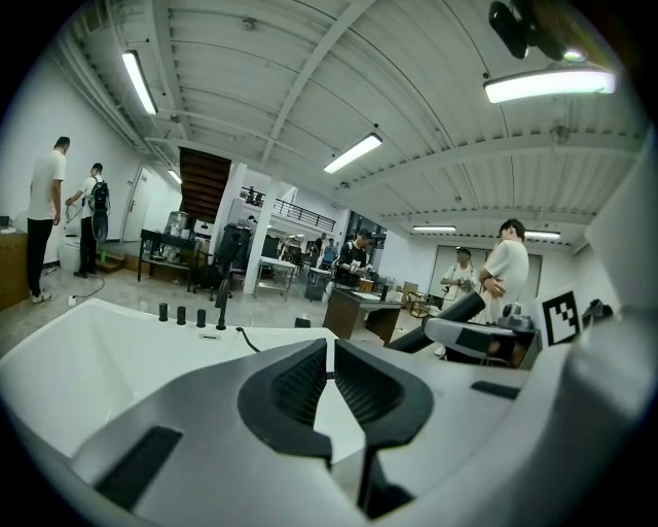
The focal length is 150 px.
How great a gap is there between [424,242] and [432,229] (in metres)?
1.195

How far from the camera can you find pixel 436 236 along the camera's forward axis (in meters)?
4.599

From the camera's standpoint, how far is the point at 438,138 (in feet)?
4.726

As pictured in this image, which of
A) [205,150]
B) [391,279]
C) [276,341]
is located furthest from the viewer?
[391,279]

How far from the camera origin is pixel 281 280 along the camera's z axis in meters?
3.846

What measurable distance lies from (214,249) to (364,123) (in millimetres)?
3565

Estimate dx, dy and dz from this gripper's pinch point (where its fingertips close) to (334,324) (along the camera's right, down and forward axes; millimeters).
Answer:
(66, 638, 1558)

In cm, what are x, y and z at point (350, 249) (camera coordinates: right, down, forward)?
(29.5, -18.1, 206.2)

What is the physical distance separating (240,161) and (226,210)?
1245 mm

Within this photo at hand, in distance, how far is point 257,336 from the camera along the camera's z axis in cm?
77.3

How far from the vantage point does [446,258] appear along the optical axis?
461.3 cm

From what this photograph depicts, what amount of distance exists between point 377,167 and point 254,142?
2407 mm

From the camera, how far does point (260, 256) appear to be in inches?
123.03

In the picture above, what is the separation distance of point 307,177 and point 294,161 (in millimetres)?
593

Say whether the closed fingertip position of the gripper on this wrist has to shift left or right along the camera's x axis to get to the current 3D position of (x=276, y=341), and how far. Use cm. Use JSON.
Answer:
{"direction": "left", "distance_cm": 29.7}

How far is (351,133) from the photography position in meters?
1.872

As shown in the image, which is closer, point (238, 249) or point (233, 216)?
point (238, 249)

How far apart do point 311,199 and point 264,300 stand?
4075 millimetres

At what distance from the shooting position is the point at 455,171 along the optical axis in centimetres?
186.5

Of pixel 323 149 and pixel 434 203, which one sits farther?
pixel 434 203

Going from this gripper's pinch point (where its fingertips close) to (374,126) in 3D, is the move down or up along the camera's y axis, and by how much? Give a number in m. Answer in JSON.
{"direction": "up", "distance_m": 1.866}

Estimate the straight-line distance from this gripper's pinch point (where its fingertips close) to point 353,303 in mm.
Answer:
1451

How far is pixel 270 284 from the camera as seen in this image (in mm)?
3311

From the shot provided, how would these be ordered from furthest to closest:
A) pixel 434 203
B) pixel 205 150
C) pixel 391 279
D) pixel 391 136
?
1. pixel 391 279
2. pixel 434 203
3. pixel 205 150
4. pixel 391 136

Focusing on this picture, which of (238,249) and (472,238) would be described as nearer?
(238,249)

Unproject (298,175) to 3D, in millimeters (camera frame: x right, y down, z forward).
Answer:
(-689, -2059, 3335)

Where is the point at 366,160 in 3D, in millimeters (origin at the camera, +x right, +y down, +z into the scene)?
(680, -1825, 2415)
